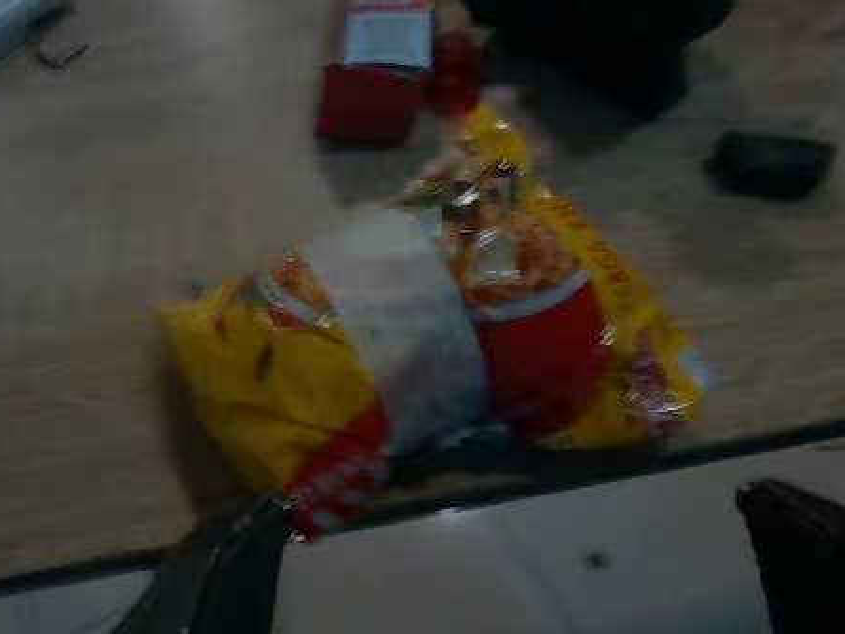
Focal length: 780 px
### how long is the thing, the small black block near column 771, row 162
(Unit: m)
0.044 m

